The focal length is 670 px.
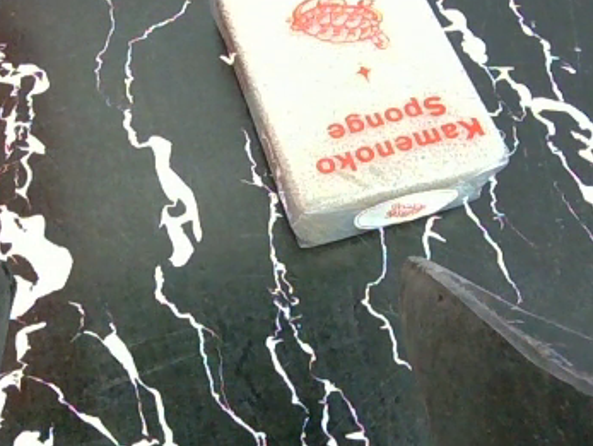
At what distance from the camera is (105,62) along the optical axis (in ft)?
0.841

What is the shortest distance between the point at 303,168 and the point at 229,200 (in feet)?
0.118

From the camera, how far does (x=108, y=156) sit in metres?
0.238

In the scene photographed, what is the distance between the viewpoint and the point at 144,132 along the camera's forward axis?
0.798 feet

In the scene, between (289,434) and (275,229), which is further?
(275,229)

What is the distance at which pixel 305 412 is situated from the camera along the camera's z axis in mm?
204

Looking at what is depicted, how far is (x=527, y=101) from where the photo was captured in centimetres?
25.6

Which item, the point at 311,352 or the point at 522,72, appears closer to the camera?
the point at 311,352

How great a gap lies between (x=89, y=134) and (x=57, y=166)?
17 mm

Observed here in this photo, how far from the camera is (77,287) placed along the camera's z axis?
216 mm

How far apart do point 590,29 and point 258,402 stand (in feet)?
0.634

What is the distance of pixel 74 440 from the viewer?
0.196m

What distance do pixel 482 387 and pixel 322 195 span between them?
105 millimetres

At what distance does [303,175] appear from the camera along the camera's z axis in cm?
20.8

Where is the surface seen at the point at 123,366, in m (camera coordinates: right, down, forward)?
(-0.054, 0.045, 0.206)

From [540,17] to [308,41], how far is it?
105 millimetres

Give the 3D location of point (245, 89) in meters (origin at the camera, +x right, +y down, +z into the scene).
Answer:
(-0.019, -0.048, 0.238)

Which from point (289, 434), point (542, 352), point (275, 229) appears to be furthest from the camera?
point (275, 229)

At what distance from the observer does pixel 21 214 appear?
226mm

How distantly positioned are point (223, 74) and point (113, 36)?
0.049 metres

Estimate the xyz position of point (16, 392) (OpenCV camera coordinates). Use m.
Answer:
(-0.087, 0.053, 0.200)

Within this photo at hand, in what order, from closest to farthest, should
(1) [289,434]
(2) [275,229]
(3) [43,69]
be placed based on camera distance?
1. (1) [289,434]
2. (2) [275,229]
3. (3) [43,69]
